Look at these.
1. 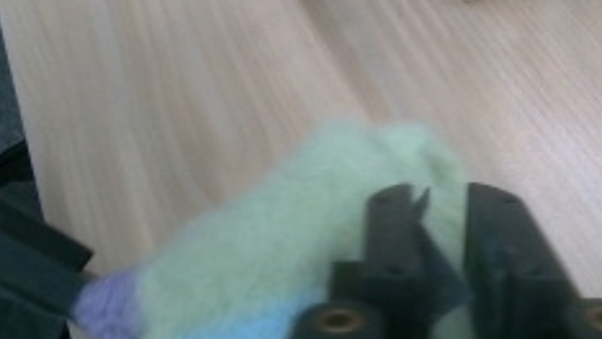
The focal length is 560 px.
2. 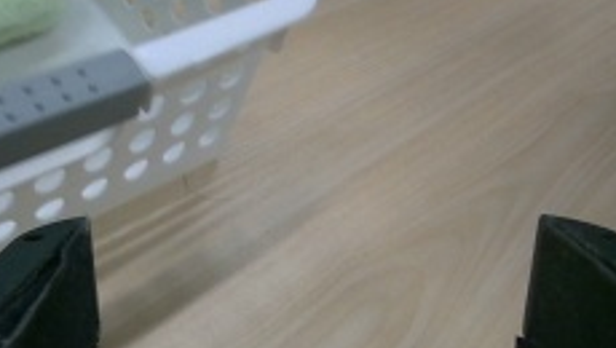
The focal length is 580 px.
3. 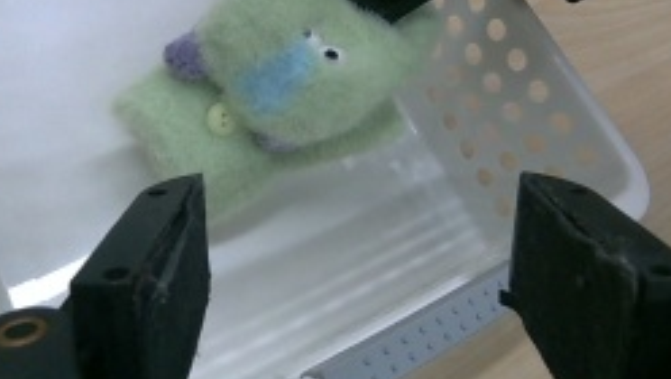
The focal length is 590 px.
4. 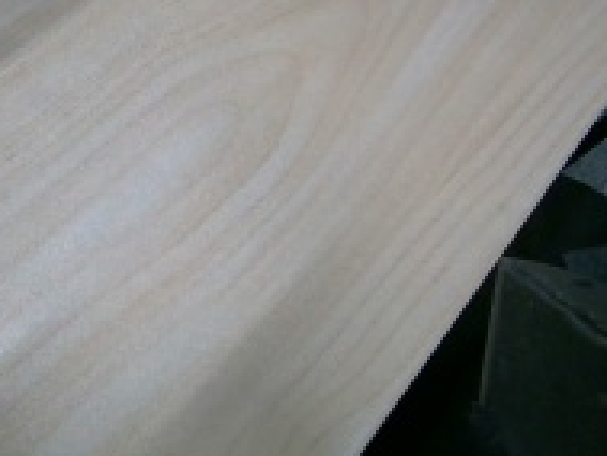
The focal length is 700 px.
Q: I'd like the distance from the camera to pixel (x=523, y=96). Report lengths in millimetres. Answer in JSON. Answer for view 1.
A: {"value_mm": 148}
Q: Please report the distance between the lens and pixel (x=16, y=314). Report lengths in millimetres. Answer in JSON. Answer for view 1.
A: {"value_mm": 274}
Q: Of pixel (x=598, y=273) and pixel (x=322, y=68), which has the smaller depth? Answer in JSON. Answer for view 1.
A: {"value": "pixel (x=598, y=273)"}
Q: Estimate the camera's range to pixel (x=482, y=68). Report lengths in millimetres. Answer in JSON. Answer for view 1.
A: {"value_mm": 156}
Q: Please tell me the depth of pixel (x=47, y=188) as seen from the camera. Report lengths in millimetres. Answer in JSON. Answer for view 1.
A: {"value_mm": 192}
